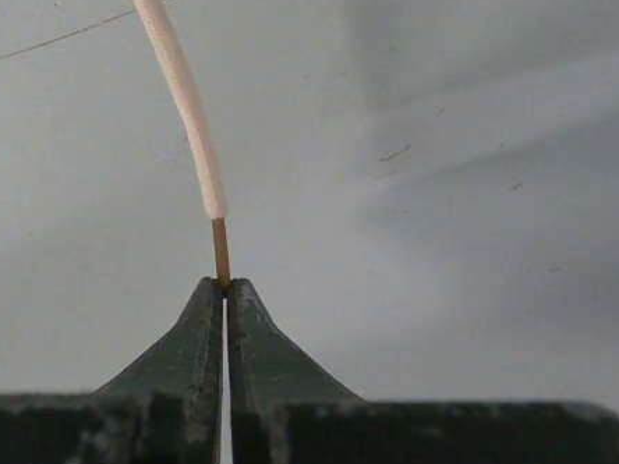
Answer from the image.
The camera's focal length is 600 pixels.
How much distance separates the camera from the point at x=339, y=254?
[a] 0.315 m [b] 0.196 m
[b]
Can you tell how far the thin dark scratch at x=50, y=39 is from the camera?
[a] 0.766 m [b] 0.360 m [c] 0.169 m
[c]
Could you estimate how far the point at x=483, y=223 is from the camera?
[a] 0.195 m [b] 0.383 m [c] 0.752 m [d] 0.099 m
[a]
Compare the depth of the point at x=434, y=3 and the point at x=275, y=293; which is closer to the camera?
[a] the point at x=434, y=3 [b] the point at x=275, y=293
[a]
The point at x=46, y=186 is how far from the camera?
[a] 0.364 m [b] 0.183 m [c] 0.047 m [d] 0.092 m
[b]
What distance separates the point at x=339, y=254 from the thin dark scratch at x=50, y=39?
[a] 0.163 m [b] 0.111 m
[b]
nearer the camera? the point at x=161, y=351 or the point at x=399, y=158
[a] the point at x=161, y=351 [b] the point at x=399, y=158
[a]
